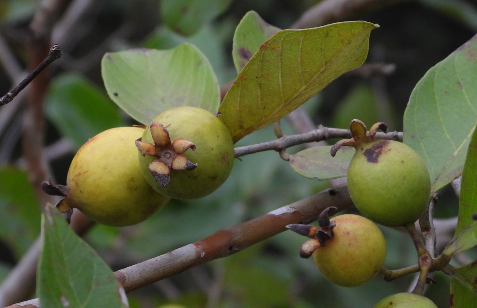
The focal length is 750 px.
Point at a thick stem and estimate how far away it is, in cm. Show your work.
Position in the image: (231, 240)
Endpoints: (121, 282), (348, 194)
Size in the image = √((348 − 121)² + (282 − 194)²) = 243 px
Physical size ≈ 9.1 cm
Distance = focal length × physical size ÷ size in the image = 750 × 9.1 ÷ 243 = 28.1 cm
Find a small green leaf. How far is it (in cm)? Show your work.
Position in the image: (292, 73)
Endpoints: (221, 120), (369, 22)
Size in the image = √((369 − 221)² + (120 − 22)²) = 178 px
Physical size ≈ 6.6 cm
Distance = focal length × physical size ÷ size in the image = 750 × 6.6 ÷ 178 = 27.8 cm
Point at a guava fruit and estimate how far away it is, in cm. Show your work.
Position in the image: (109, 181)
Endpoints: (84, 144), (139, 222)
Size in the image = √((139 − 84)² + (222 − 144)²) = 95 px
Physical size ≈ 3.6 cm
Distance = focal length × physical size ÷ size in the image = 750 × 3.6 ÷ 95 = 28.4 cm
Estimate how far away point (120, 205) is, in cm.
28.1
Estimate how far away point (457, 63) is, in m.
0.309
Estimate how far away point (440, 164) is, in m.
0.299
